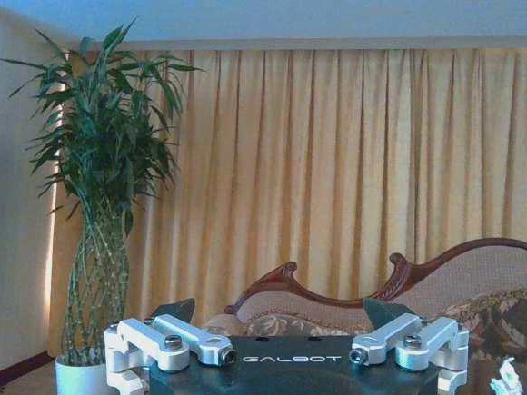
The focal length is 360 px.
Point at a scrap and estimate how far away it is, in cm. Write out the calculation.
Location: (506, 380)
Endpoints: (490, 386), (519, 377)
Size in the image = √((519 - 490)² + (386 - 377)²) = 30 px
Real size ≈ 4.5 cm
Depth = focal length · real size / size in the image = 360 · 4.5 / 30 = 54.0 cm
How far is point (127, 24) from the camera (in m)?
2.183
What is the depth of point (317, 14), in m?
2.053
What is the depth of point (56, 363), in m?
1.739
